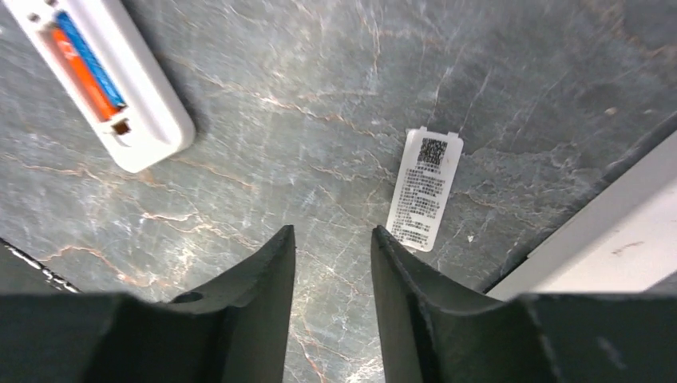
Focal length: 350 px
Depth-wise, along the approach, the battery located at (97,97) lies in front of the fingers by 0.06 m.
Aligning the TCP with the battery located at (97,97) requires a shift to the left.
